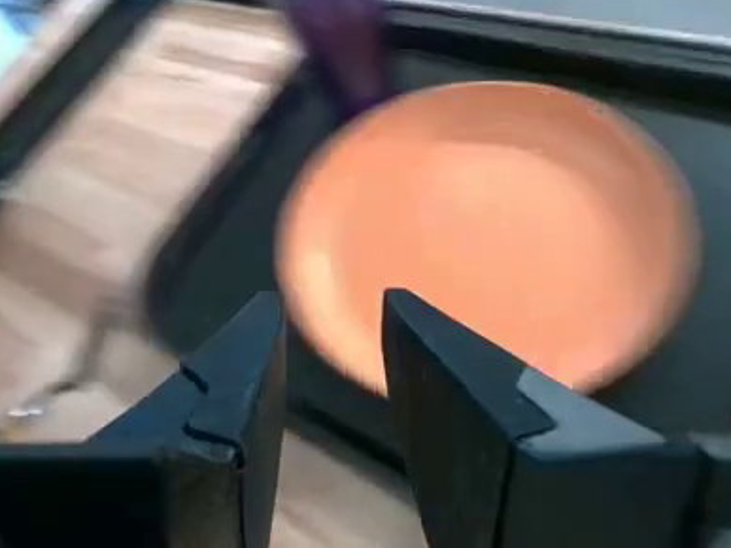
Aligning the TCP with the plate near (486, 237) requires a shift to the right.
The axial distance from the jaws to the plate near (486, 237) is 0.30 meters.
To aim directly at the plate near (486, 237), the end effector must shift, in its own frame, down.
